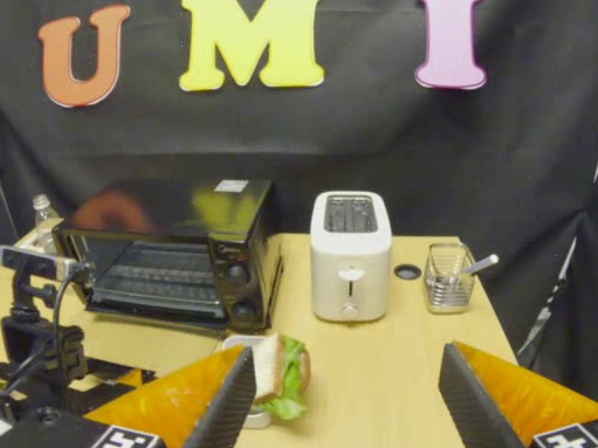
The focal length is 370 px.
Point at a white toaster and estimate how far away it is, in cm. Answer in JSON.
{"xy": [352, 225], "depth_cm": 54.2}
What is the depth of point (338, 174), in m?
0.862
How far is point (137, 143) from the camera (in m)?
0.859
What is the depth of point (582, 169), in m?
0.786
